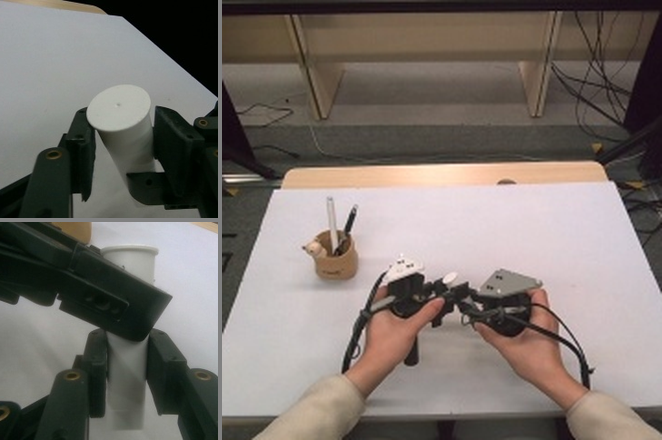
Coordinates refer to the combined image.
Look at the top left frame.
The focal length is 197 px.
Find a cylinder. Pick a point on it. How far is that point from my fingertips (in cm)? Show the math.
Where the fingertips would meet: pixel (126, 120), depth ≈ 11.2 cm
Cylinder: pixel (123, 132), depth ≈ 7.9 cm
Forward = object depth − fingertip depth = 7.9 − 11.2 = -3.3 cm
Right of the fingertips ≈ -0.5 cm
Down from the fingertips ≈ 0.3 cm
Distance = √(forward² + right² + down²) = √((-3.3)² + (-0.5)² + 0.3²) = 3.4 cm
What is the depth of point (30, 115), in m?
0.195
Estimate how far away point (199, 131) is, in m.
0.118
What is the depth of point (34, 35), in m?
0.297
